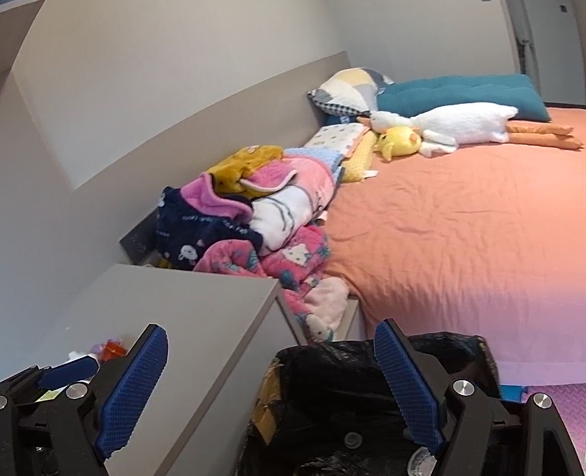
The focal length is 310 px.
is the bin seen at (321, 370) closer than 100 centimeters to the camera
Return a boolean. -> true
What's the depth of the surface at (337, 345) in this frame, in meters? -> 0.444 meters
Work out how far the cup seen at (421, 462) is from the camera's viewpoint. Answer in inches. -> 14.5 inches
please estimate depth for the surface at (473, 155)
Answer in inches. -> 44.4 inches
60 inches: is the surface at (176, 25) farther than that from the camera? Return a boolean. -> false
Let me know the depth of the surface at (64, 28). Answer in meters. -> 0.500 meters
